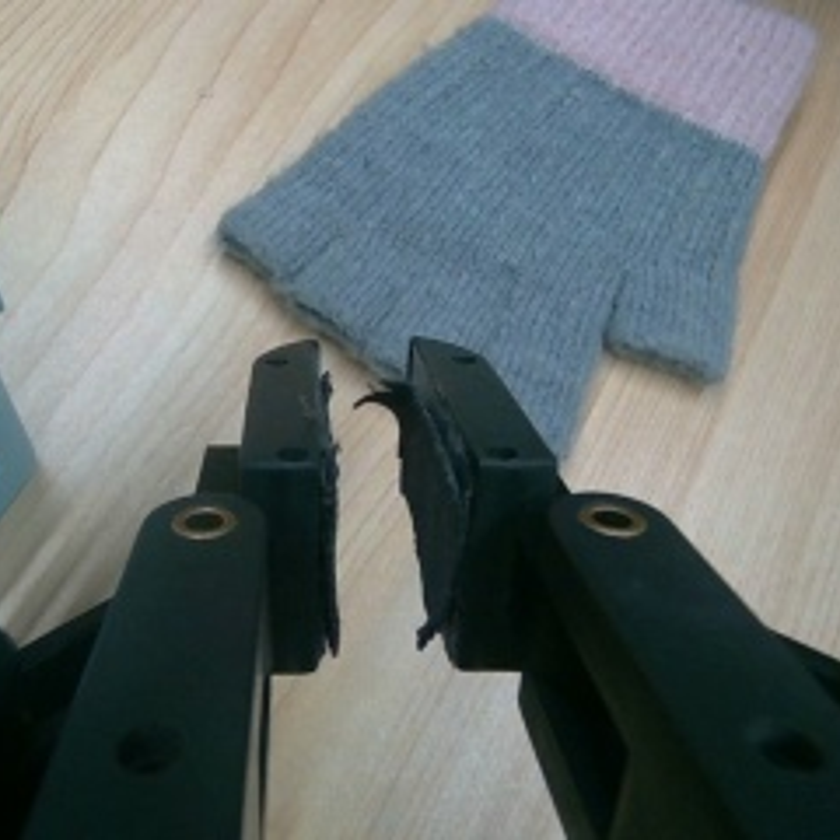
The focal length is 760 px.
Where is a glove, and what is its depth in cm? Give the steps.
Pixel: (551, 211)
Endpoints: (325, 136), (740, 251)
Size in pixels = √((740 − 325)² + (251 − 136)²) = 431 px
True size ≈ 10.7 cm
Depth = focal length × true size / size in pixels = 760 × 10.7 / 431 = 18.9 cm
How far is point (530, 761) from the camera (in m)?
0.140
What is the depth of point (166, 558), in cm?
7.1
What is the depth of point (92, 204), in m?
0.181
